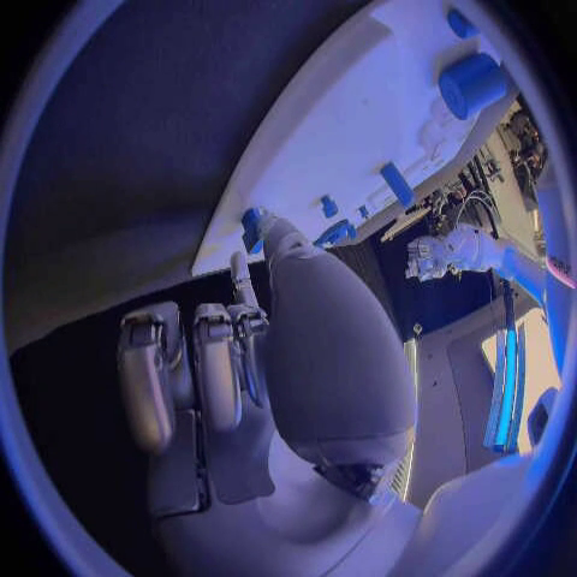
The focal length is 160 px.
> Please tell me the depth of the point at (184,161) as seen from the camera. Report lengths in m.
0.063 metres or so.
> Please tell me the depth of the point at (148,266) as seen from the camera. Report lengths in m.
0.114 metres or so.
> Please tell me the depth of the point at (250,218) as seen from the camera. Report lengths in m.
0.120 metres or so.
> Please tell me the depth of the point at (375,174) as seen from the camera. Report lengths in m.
0.136 metres or so.
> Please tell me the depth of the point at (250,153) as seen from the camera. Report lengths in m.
0.074 metres or so.
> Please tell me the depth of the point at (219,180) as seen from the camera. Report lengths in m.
0.087 metres or so.
